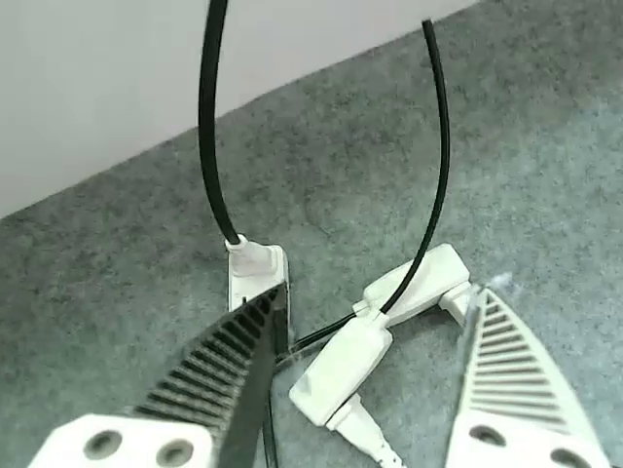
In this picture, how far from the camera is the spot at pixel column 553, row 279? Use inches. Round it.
9

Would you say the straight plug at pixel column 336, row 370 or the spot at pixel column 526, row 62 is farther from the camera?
spot at pixel column 526, row 62

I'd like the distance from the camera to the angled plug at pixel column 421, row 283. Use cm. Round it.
21

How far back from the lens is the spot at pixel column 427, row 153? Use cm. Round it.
27

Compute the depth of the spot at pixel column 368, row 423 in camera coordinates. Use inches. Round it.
8

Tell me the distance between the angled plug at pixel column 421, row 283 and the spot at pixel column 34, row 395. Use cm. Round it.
22

